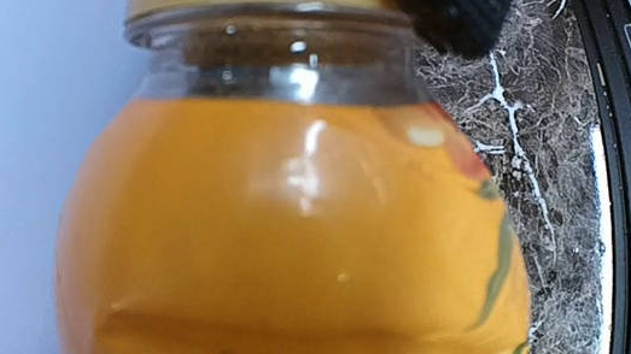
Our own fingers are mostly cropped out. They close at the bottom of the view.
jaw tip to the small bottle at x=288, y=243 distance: 6 centimeters.
